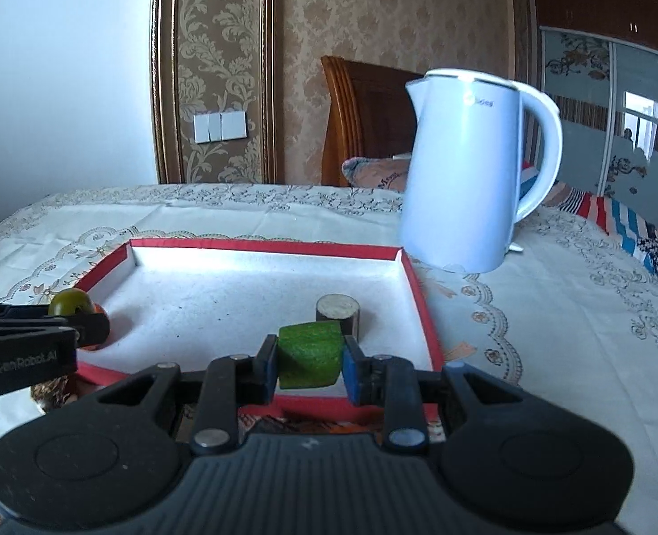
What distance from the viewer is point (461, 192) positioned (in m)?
0.357

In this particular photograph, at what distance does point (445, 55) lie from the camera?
1542mm

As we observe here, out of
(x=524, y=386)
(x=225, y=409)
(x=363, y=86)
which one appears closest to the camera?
(x=225, y=409)

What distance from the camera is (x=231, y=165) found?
105.4 cm

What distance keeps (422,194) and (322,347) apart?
0.305 m

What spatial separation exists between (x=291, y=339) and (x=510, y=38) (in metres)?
2.957

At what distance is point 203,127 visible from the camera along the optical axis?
936 millimetres

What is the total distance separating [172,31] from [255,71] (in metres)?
0.321

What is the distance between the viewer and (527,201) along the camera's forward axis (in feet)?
1.245

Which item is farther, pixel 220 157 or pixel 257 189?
pixel 220 157

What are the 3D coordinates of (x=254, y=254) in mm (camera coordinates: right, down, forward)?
(-80, -14, 353)

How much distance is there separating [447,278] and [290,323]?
19.2 cm

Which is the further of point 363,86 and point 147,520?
point 363,86

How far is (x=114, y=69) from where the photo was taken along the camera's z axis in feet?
2.358

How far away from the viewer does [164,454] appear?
0.047 m

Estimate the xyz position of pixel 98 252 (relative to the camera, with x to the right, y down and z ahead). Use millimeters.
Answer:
(-322, -20, 386)

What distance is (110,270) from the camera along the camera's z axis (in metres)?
0.314

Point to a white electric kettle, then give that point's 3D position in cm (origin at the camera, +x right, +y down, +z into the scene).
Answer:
(475, 167), at (16.8, -11.3, 34.2)
